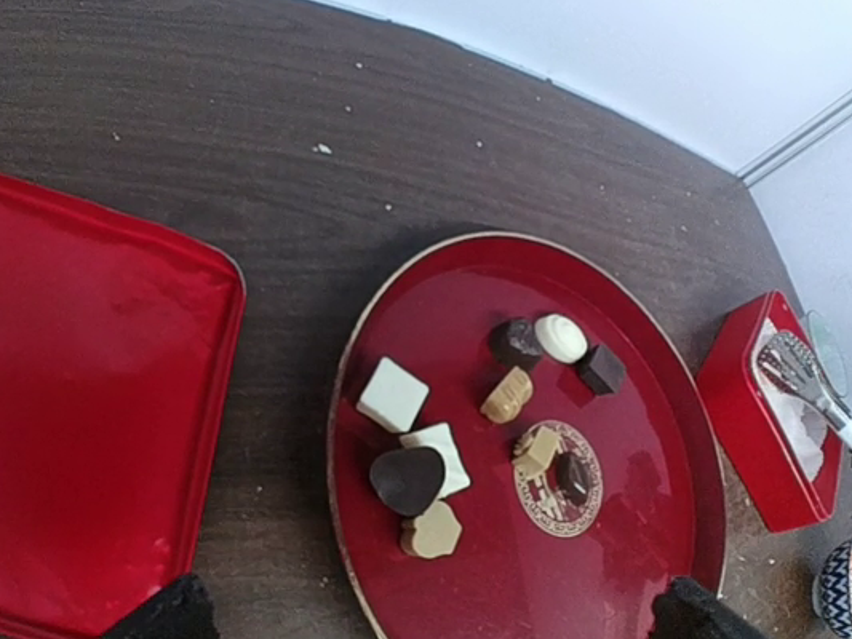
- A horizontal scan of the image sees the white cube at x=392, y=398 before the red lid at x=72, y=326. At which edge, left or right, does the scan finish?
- left
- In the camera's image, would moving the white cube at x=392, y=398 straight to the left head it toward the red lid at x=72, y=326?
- yes
